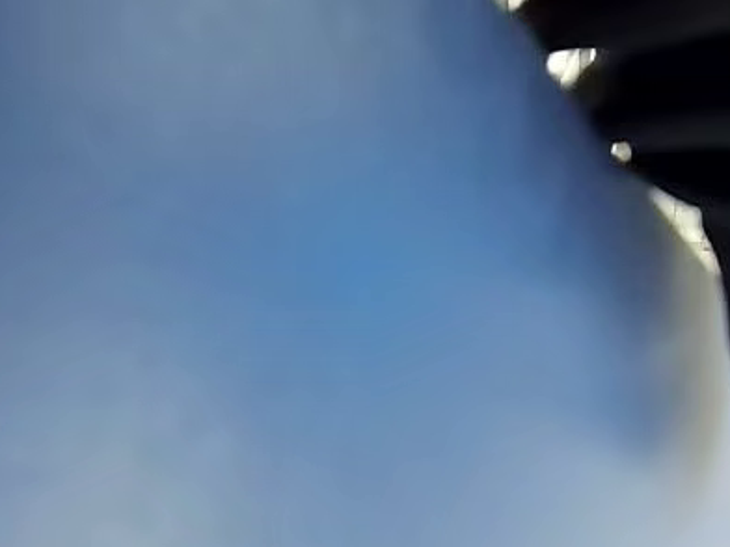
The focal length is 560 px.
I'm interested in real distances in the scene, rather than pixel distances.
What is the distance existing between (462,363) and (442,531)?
24 millimetres

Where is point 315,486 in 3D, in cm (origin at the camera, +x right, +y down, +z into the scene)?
(-0.6, 2.5, 6.6)

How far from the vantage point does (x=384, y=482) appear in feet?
0.233

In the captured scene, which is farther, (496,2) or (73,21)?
(496,2)

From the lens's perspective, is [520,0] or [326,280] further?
[520,0]

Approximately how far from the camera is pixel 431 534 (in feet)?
0.255

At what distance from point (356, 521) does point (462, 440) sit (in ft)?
0.064

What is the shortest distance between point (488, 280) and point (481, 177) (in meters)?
0.015

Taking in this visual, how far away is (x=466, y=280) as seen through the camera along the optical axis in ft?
0.257

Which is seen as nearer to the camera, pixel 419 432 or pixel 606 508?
pixel 419 432

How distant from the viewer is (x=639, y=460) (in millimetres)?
117

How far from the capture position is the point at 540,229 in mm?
89

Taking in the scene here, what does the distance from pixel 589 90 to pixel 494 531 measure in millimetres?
92

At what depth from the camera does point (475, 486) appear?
0.082 meters

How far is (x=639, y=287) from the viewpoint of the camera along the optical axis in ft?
0.372

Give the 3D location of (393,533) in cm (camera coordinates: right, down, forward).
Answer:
(0.4, 3.4, 7.3)

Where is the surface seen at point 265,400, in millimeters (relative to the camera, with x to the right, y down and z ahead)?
(-11, 14, 62)

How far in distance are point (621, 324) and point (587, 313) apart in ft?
0.045

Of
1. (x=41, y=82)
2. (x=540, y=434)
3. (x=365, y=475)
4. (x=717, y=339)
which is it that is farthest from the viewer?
(x=717, y=339)

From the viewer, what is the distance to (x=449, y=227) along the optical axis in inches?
2.97

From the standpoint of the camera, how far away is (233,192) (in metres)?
0.058

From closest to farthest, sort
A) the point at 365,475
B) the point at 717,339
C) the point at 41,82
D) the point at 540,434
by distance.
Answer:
the point at 41,82
the point at 365,475
the point at 540,434
the point at 717,339
